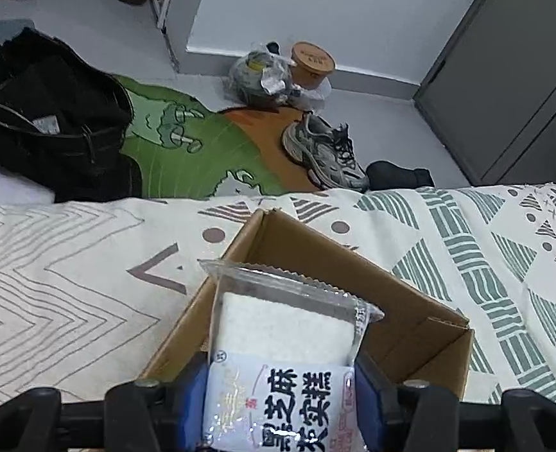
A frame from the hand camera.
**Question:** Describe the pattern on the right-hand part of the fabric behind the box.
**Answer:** Green striped leaf-like shapes on white

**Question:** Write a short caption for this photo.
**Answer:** Gripper holding a snack packet over a box

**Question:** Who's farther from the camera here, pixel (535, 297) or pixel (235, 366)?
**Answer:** pixel (535, 297)

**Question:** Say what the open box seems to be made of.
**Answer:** It seems to be made of brown cardboard.

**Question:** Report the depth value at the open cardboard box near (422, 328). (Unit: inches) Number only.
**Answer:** 11.1

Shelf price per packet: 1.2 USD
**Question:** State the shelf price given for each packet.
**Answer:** The shelf price is 1.2 USD per packet.

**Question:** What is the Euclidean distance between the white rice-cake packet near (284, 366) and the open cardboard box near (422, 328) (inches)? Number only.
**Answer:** 6.9

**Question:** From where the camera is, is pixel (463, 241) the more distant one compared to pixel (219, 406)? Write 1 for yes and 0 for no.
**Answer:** 1

